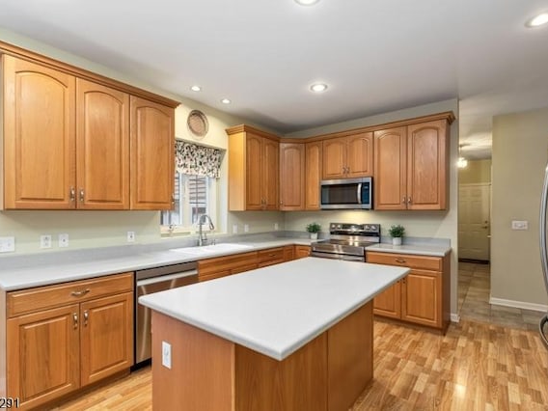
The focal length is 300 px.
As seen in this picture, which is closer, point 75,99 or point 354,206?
point 75,99

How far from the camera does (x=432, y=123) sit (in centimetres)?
336

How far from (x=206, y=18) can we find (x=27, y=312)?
7.22 ft

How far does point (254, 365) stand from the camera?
1251 millimetres

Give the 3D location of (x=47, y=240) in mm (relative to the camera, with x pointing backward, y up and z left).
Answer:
(-2379, -280, 1793)

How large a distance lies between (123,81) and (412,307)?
3775 millimetres

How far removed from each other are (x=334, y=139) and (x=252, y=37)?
7.15 ft

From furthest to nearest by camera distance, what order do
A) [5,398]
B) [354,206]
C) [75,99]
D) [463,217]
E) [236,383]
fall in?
1. [463,217]
2. [354,206]
3. [75,99]
4. [5,398]
5. [236,383]

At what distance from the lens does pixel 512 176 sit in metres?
4.00

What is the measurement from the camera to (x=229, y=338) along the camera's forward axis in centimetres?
108

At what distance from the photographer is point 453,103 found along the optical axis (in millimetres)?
3451

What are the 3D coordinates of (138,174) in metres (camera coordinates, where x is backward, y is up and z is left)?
(-2.67, 0.28, 1.21)

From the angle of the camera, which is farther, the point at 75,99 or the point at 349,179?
the point at 349,179

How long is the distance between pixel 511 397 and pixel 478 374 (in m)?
0.29

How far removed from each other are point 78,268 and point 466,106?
452 cm

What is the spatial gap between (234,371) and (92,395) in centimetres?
167

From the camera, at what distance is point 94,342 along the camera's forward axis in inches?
83.6

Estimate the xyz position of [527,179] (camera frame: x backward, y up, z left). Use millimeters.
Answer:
(-3906, 338, -3362)

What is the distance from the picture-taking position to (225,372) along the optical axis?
46.4 inches

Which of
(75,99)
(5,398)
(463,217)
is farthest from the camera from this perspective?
(463,217)

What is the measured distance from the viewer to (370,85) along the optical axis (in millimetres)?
3105

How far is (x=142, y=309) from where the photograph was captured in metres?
2.36

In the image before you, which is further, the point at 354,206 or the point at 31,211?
the point at 354,206
